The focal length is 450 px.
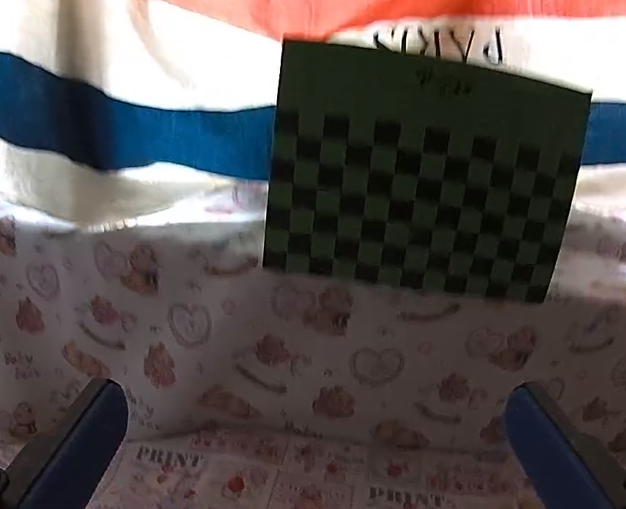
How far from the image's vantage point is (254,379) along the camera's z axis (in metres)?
0.309

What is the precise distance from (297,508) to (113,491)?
131mm

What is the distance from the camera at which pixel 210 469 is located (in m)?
0.280

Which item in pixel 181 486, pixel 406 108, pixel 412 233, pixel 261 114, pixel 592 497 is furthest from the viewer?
pixel 261 114

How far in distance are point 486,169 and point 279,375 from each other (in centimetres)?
19.2

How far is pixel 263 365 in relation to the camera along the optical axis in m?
0.305

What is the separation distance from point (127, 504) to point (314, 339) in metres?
0.174

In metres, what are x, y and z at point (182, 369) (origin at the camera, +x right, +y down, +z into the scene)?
(-0.092, 0.081, 0.303)

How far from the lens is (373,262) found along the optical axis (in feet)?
0.827

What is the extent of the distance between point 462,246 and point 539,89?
0.097m

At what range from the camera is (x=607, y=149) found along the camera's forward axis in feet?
1.123

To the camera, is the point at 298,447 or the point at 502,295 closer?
the point at 502,295

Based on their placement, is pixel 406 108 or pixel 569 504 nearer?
pixel 569 504

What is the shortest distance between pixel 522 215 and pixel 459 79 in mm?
83

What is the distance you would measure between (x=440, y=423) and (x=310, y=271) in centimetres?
15.9

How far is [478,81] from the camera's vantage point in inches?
8.26

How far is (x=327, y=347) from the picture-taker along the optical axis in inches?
11.66

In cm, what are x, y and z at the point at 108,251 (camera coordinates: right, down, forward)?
(-14.2, -0.2, 29.2)

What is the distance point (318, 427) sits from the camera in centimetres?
31.8

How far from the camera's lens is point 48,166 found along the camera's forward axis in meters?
0.268

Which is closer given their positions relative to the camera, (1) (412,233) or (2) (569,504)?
(2) (569,504)

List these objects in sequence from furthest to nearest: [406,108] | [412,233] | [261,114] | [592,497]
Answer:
[261,114], [412,233], [406,108], [592,497]

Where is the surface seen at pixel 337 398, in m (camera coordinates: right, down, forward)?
(0.017, 0.101, 0.307)
